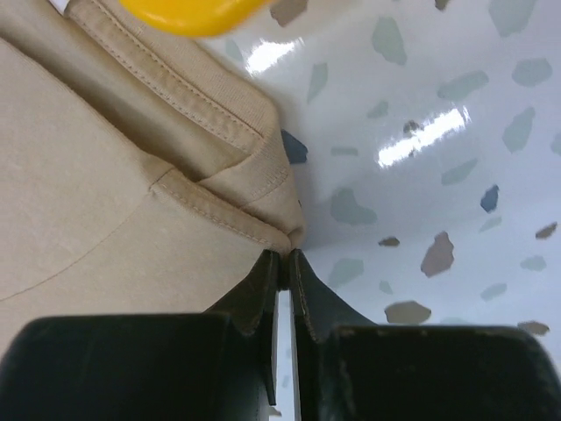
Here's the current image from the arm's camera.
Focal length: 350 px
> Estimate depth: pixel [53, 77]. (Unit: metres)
~0.132 m
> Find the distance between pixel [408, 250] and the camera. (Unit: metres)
~0.150 m
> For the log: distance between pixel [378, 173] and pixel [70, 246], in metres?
~0.149 m
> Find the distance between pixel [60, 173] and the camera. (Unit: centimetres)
~15.0 cm
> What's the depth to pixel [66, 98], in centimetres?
~13.5 cm
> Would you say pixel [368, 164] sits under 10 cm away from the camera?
no
